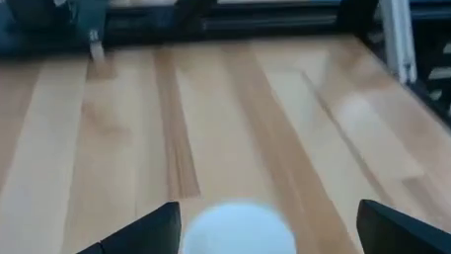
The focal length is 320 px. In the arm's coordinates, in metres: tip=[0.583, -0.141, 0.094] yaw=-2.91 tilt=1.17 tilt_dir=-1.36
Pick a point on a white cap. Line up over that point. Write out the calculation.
White cap: pixel (240, 246)
Where the gripper would land: (263, 249)
Gap right in the image ≈ -0.009 m
Gap up in the image ≈ 0.001 m
Image right, in the arm's axes = (cos(yaw), sin(yaw)) = (cos(-2.91), sin(-2.91)) = (-0.973, -0.230)
Image up, in the arm's axes = (-sin(yaw), cos(yaw)) = (0.230, -0.973)
Move = gap right × image right + gap up × image up = -0.009 × (-0.973, -0.230) + 0.001 × (0.230, -0.973) = (0.009, 0.001) m
Goal = tip + move = (0.583, -0.141) + (0.009, 0.001) = (0.592, -0.140) m
Distance to move = √(0.009² + 0.001²) = 0.009 m
Lined up to begin with (within 0.02 m)? 0.009 < 0.02, so yes
